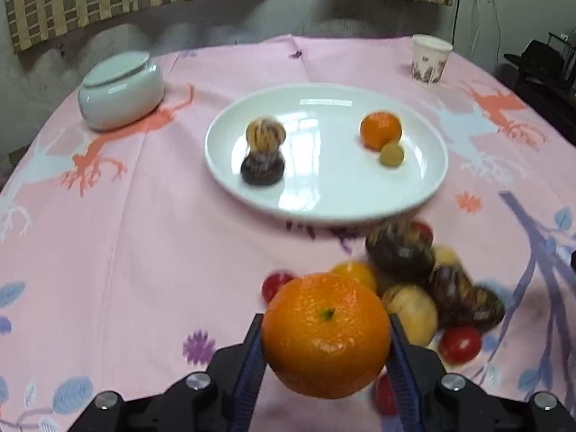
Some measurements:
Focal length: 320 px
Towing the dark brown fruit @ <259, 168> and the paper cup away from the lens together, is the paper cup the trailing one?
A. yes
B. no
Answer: B.
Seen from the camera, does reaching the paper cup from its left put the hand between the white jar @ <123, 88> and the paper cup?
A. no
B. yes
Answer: B.
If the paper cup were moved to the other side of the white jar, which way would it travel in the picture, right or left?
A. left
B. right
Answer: A.
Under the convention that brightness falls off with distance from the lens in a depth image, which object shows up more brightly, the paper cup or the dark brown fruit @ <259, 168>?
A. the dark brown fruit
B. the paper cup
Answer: A.
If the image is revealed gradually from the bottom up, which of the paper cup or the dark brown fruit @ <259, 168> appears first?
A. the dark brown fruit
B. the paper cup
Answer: A.
